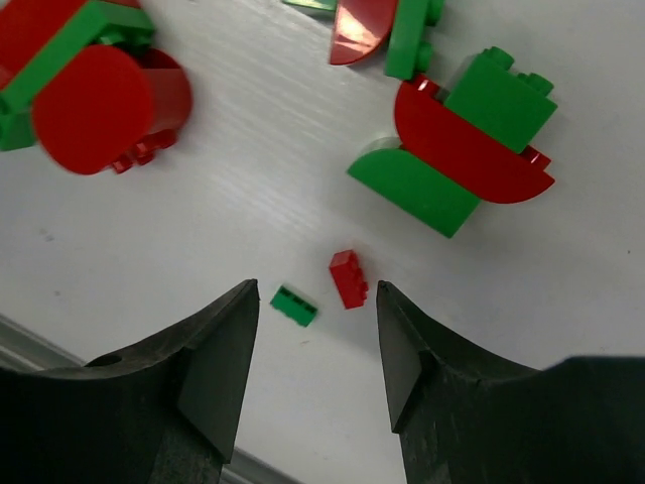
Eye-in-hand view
Prompt: Let me know the depth of the studded red brick @ (350, 279). Answer in cm. Just the number.
Response: 18.5

Prompt: Guess how far the spot at (571, 419) is from the lens. Answer in cm. Just the number.
Response: 3.4

Prompt: Who's closer to the camera, the spot at (612, 212) or the spot at (103, 245)?
Response: spot at (612, 212)

Prompt: Which is farther away in this picture, the spot at (334, 439) or the spot at (188, 117)?
Response: spot at (334, 439)

Prompt: What's the spatial distance between the spot at (571, 419) and the studded red brick @ (350, 279) in cm? Just the number.
Response: 15.2

